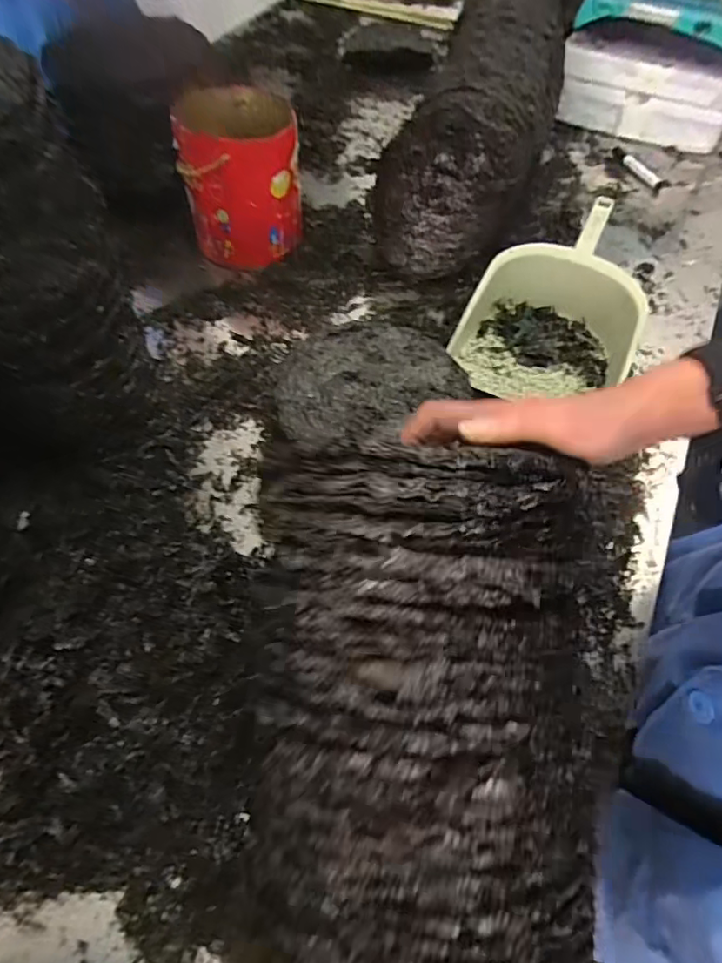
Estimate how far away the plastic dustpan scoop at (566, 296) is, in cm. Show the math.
Edge pixels: (463, 311), (649, 311)
Actual size ≈ 25.3 cm
Size in the image = 649 − 463 = 186 px
Focal length ≈ 570 px
Depth = focal length × actual size ÷ size in the image = 570 × 25.3 ÷ 186 = 77.5 cm
